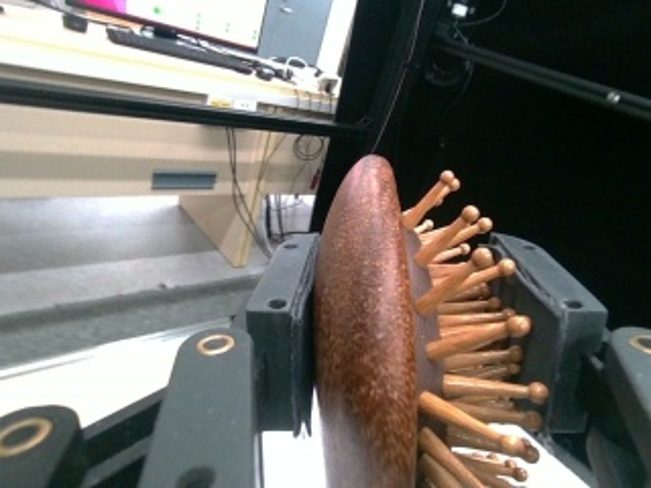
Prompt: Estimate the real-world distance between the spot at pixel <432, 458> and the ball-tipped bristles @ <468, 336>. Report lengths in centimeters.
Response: 2.3 centimetres

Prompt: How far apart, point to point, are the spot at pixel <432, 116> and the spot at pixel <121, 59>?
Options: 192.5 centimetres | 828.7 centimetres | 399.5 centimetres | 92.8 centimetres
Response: 92.8 centimetres

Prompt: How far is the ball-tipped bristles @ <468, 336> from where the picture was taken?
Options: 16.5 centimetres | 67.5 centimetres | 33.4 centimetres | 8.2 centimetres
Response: 8.2 centimetres

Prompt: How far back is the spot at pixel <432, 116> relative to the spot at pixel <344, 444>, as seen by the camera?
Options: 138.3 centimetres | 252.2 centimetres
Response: 138.3 centimetres

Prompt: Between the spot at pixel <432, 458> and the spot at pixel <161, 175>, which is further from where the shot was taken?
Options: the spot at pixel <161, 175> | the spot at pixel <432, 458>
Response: the spot at pixel <161, 175>

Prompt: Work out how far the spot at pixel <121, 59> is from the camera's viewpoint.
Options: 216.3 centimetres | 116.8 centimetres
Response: 116.8 centimetres

